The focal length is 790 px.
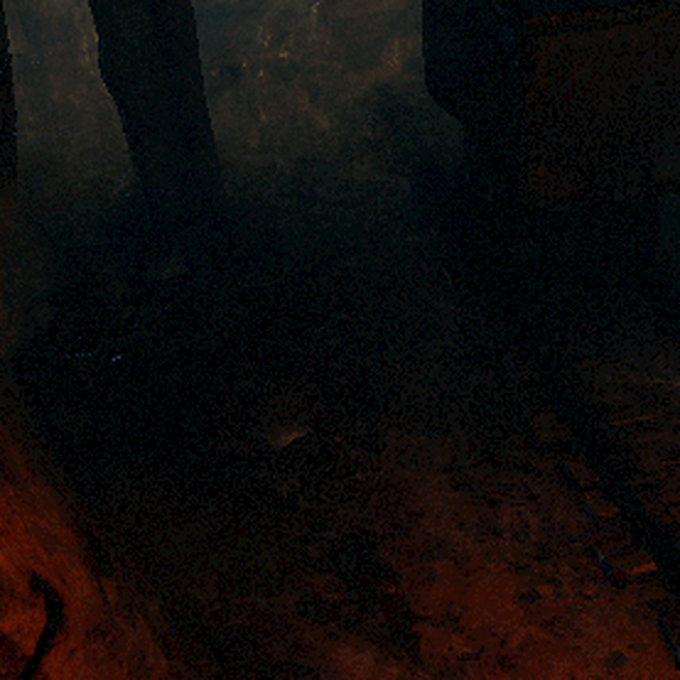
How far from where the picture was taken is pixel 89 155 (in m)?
6.40

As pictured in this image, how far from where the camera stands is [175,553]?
2.87 meters

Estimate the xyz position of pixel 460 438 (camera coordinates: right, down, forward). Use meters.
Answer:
(0.54, 0.45, 3.39)

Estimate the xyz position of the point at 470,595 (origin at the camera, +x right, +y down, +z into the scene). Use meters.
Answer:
(0.46, 0.90, 2.63)

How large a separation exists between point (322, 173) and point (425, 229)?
4.27 ft

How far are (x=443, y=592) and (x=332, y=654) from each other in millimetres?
451

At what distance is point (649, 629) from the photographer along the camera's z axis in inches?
98.7

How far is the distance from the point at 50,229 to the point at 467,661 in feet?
14.0

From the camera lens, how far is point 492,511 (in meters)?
3.00

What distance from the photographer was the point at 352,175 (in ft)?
19.1

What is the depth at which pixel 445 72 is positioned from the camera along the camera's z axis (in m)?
4.07

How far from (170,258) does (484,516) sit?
2651 millimetres

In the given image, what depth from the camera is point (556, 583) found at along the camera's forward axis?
8.72ft

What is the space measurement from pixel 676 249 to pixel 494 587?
2.46 m

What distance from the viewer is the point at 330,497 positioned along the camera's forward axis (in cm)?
322

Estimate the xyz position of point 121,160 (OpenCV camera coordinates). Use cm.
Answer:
(-165, -132, 637)

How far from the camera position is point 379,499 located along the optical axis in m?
3.15
